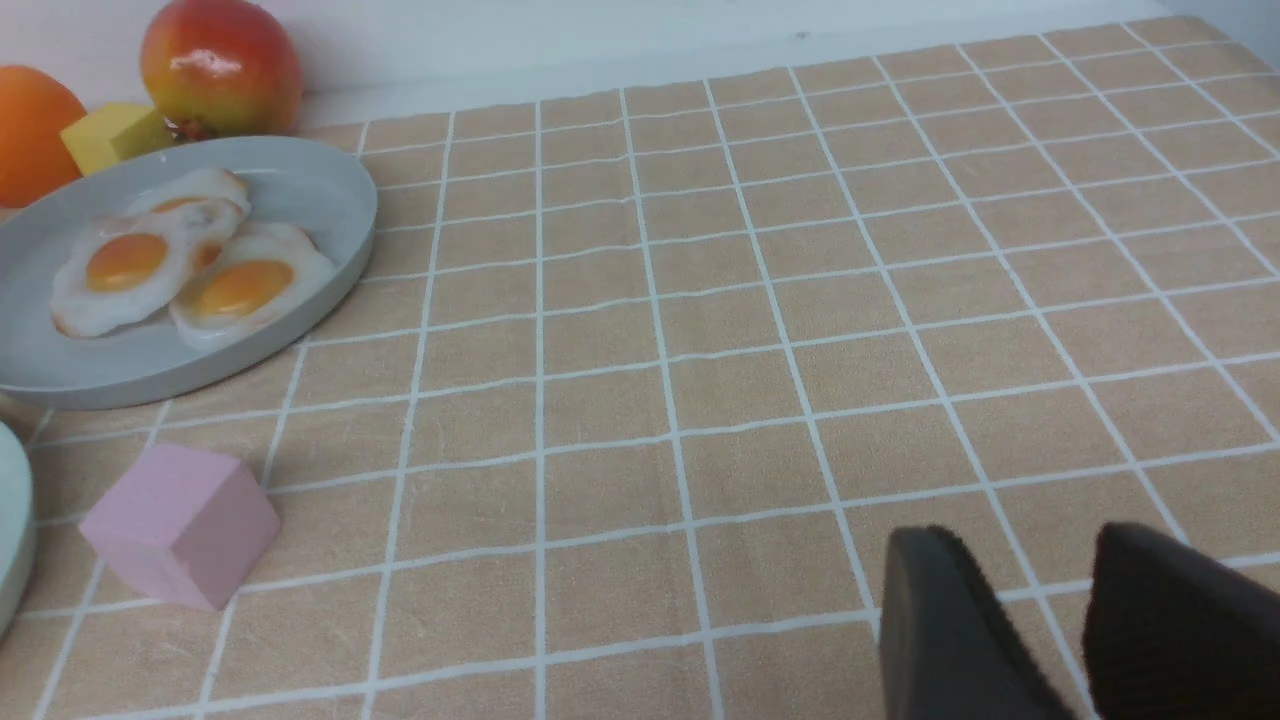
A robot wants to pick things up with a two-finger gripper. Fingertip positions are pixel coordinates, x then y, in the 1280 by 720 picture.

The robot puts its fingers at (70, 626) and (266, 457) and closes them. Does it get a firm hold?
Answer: Yes

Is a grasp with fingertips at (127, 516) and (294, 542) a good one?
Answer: Yes

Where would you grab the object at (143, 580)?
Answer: [[61, 562], [336, 499]]

